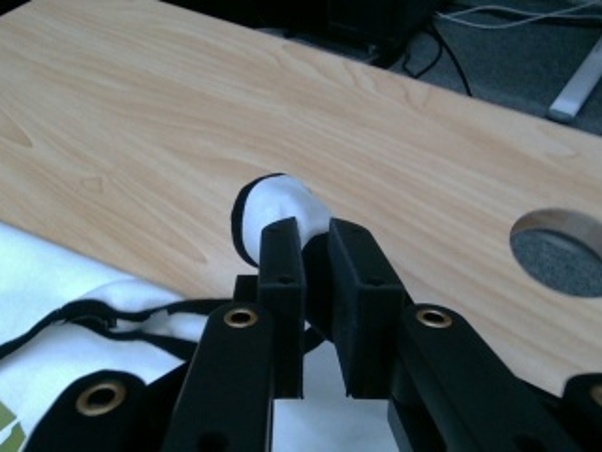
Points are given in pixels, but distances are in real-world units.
The straight-line distance between the spot at (211, 70) and the spot at (540, 168) is 9.3 inches.
The camera sees the spot at (211, 70) at a depth of 12.5 inches.
The spot at (83, 44) lies at roughly 14.3 inches from the camera.
A string stretched from the spot at (369, 179) to the spot at (529, 371) would measure 4.7 inches.
Along the camera's viewing axis, the spot at (369, 179) is 9.2 inches out.
The vector from the spot at (83, 44) to the spot at (484, 247) has a length of 14.8 inches.
The distance from the camera to the spot at (540, 168) comes out to 9.1 inches.
